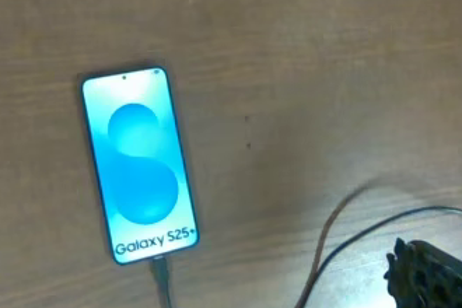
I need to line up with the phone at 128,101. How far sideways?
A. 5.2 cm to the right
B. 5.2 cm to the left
B

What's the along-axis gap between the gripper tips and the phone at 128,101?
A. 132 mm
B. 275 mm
B

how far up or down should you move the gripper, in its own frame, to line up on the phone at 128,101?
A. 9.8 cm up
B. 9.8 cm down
B

